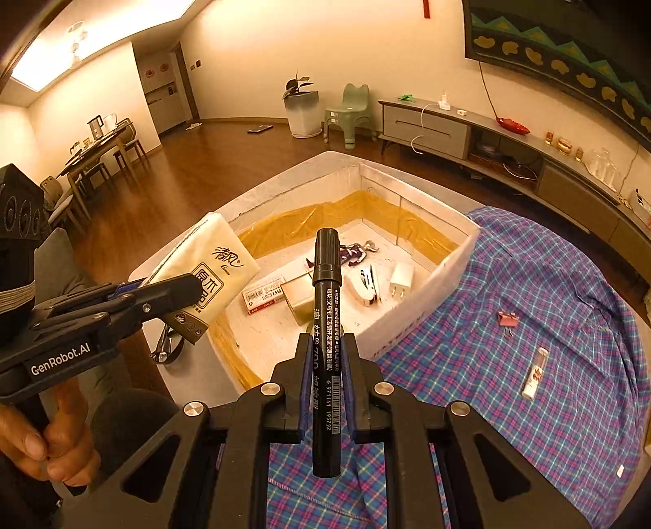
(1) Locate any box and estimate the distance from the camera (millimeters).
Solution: (456,261), 239 millimetres
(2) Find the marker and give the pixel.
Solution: (326,293)
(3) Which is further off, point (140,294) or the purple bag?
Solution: I can't answer that: there isn't a purple bag in the photo.
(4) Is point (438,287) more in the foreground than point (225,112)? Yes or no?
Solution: yes
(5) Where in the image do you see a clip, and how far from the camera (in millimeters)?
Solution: (507,318), 287 millimetres
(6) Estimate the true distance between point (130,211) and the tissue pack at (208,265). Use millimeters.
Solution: 2457 millimetres
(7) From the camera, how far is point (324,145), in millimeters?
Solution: 1970 millimetres
